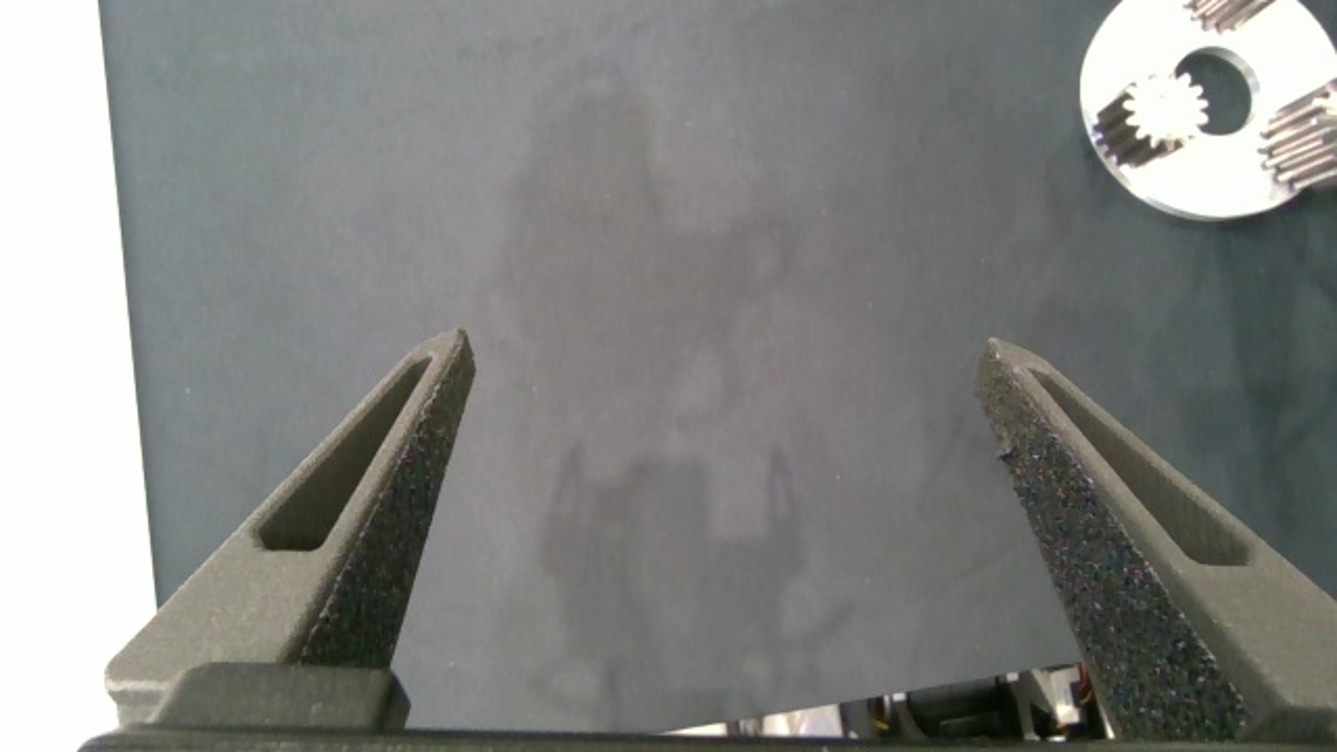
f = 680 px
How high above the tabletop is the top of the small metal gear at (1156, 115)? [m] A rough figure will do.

0.03

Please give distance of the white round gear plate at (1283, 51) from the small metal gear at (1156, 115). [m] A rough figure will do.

0.10

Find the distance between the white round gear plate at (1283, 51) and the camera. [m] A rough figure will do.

0.37

